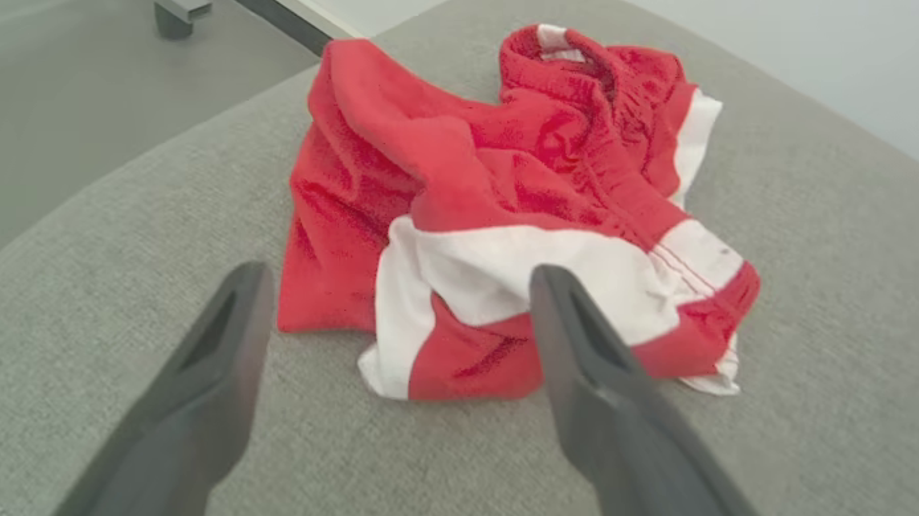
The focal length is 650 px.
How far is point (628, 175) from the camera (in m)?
0.234
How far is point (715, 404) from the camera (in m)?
0.220
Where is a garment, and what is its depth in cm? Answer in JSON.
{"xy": [456, 189], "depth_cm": 17.2}
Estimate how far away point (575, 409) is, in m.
0.083
